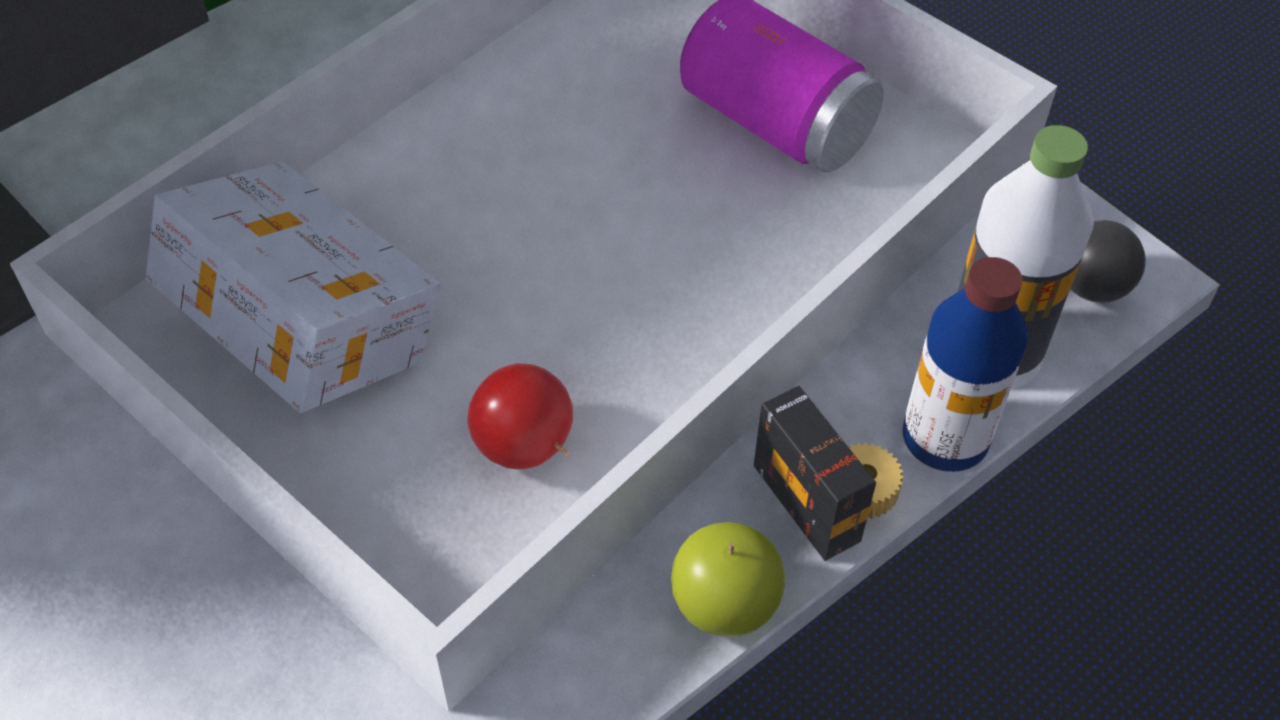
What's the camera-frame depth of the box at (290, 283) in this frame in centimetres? 91.9
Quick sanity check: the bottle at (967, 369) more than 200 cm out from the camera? no
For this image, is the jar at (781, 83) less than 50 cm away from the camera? no
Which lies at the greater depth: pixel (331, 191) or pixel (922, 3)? pixel (922, 3)
